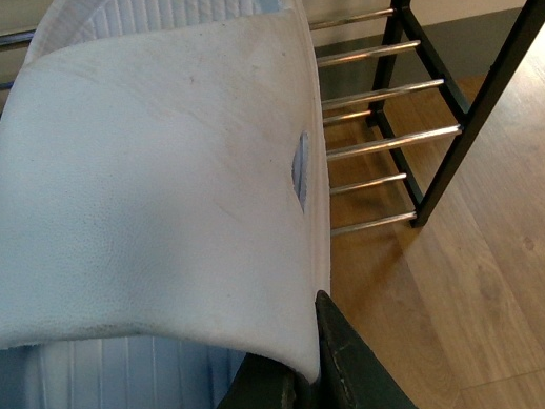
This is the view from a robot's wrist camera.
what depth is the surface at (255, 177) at Estimated at 8.2 centimeters.
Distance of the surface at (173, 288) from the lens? 6.5 centimeters.
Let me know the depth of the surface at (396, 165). Maybe 59.5 centimeters.
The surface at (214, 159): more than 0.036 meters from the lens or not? yes
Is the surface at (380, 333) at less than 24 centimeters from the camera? no
